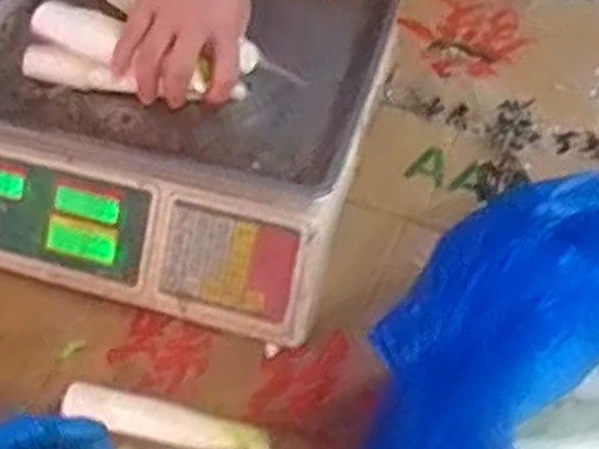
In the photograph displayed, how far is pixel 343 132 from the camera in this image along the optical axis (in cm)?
64.9

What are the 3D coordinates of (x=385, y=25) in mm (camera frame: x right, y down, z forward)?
(69, -159, 703)

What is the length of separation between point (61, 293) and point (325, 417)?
23.3 centimetres

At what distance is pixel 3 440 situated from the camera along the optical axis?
444 millimetres

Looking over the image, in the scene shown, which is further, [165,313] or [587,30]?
[587,30]

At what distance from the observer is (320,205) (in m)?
0.640

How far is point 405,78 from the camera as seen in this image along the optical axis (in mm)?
849

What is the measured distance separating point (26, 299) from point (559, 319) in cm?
43.7

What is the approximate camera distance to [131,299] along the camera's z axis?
0.692 m

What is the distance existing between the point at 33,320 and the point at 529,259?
0.399 meters

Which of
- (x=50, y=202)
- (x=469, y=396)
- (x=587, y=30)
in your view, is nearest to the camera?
(x=469, y=396)

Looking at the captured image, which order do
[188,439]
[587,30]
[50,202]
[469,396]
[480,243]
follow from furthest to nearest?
1. [587,30]
2. [50,202]
3. [188,439]
4. [480,243]
5. [469,396]

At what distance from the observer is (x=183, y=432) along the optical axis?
0.629 m

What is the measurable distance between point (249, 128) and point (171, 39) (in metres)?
0.090

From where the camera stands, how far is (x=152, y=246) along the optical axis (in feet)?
2.236

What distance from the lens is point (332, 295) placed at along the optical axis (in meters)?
0.695

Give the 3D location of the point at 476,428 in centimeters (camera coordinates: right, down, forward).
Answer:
(8.6, 9.9, 43.4)

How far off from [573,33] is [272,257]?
1.368 feet

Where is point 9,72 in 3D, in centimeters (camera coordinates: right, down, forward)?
(-23.9, -12.5, 72.0)

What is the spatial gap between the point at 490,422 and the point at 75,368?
362mm

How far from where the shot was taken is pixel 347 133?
0.649 metres

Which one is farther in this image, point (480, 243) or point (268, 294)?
point (268, 294)

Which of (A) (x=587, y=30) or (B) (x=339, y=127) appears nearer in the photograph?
(B) (x=339, y=127)
